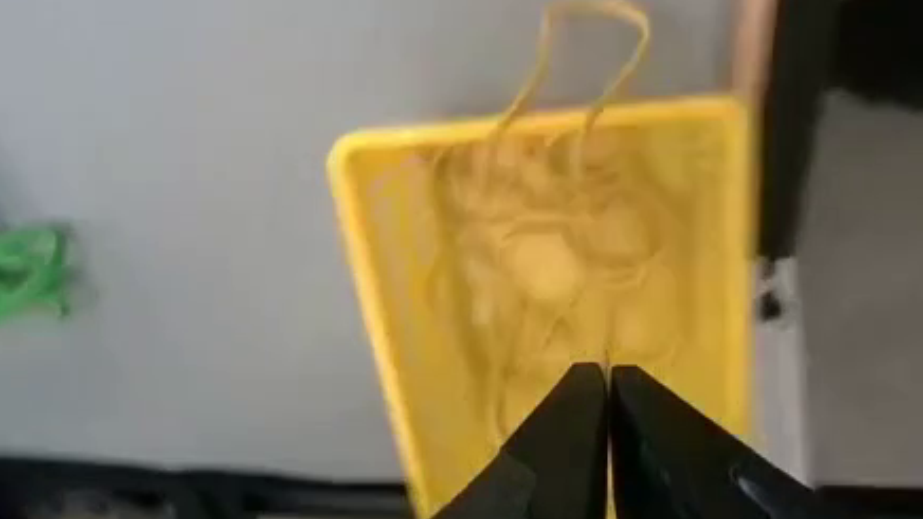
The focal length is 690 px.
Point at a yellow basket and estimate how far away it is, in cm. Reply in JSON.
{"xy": [547, 229], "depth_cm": 24.8}
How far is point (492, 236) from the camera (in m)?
0.251
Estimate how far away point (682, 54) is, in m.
0.225
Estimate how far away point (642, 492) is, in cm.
8.1
